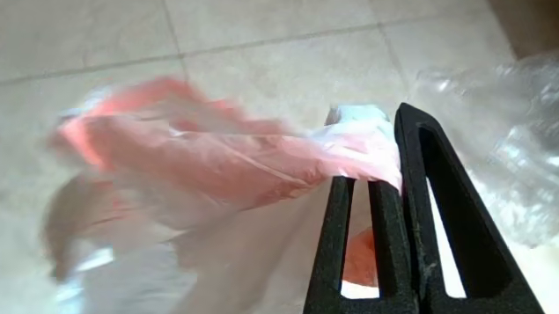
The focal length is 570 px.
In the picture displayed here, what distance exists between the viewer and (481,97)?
794 millimetres

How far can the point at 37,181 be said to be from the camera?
669mm

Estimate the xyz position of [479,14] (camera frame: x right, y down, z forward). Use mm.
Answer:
(320, -230, 904)

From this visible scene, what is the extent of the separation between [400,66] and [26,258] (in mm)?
537

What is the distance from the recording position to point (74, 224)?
2.180 ft

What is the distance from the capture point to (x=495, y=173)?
76.7 centimetres

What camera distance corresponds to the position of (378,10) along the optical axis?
0.863 meters

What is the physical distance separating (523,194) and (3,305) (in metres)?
0.630

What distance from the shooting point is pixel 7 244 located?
639 millimetres

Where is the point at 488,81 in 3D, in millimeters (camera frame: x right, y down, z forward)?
(298, -109, 804)

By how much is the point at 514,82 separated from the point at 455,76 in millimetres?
94

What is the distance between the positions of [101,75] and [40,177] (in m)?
0.144

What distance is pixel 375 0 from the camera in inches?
34.20

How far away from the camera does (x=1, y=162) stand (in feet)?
2.195

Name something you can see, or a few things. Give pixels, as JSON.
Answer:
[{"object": "plain milky-white full trash bag", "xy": [215, 156]}]
